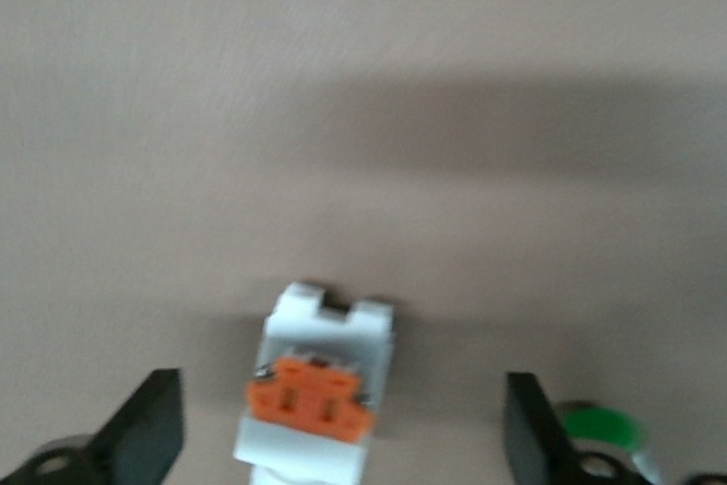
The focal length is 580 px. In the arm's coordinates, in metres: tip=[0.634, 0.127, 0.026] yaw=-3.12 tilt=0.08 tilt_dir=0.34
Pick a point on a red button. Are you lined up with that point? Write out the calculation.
Red button: pixel (317, 401)
Where the gripper would land: (344, 407)
Offset right in the image ≈ -0.007 m
Offset up in the image ≈ 0.001 m
Image right, in the arm's axes = (cos(yaw), sin(yaw)) = (cos(-3.12), sin(-3.12)) = (-1.000, -0.022)
Image up, in the arm's axes = (-sin(yaw), cos(yaw)) = (0.022, -1.000)
Move = offset right × image right + offset up × image up = -0.007 × (-1.000, -0.022) + 0.001 × (0.022, -1.000) = (0.007, -0.001) m
Target = tip + move = (0.634, 0.127) + (0.007, -0.001) = (0.641, 0.126) m
Distance to move = √(0.007² + (-0.001)²) = 0.007 m
Lined up (within 0.02 m)? 0.007 < 0.02, so yes
